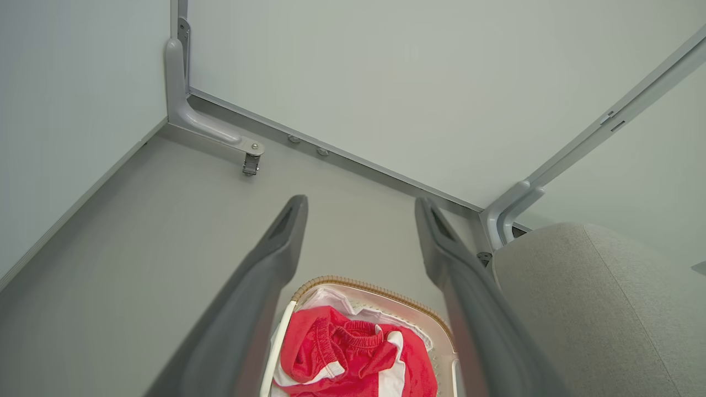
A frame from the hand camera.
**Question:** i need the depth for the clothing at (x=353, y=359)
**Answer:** The estimated depth of the clothing at (x=353, y=359) from the camera is 360 mm.

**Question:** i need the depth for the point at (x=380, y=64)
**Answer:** The estimated depth of the point at (x=380, y=64) from the camera is 589 mm.

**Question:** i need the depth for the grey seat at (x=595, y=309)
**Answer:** The estimated depth of the grey seat at (x=595, y=309) from the camera is 443 mm.

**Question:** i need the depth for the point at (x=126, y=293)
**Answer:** The estimated depth of the point at (x=126, y=293) from the camera is 419 mm.

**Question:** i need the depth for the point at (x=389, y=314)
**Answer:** The estimated depth of the point at (x=389, y=314) from the camera is 475 mm.

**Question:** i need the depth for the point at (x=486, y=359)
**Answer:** The estimated depth of the point at (x=486, y=359) from the camera is 56 mm.

